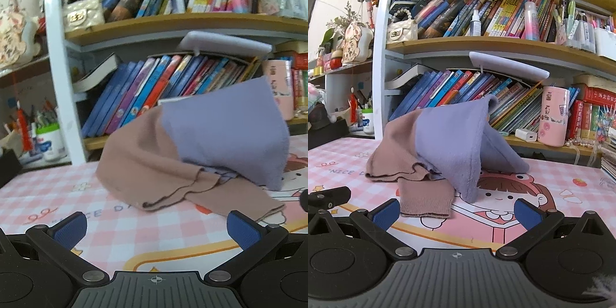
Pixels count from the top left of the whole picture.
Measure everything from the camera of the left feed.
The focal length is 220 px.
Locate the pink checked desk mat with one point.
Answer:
(48, 201)

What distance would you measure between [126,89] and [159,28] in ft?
0.63

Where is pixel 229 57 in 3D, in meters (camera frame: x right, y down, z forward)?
(0.205, -0.267, 0.521)

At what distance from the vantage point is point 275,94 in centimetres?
48.6

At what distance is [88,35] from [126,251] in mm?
500

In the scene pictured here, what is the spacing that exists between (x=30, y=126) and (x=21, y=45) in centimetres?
32.0

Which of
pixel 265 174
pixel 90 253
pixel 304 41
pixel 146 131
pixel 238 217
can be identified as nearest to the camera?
pixel 238 217

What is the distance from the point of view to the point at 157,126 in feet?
1.21

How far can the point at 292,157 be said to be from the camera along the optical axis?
36.6cm

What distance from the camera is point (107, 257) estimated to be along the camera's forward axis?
7.92 inches

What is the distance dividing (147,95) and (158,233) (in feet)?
1.36

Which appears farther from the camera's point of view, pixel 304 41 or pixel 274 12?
pixel 304 41

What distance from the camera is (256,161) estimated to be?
0.866 ft

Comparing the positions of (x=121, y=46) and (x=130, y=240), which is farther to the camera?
(x=121, y=46)

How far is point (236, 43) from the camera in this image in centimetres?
42.5

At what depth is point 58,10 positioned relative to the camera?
403mm

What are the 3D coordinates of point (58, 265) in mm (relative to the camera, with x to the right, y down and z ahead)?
(-34, 39, 63)

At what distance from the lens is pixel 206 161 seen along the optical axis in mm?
315
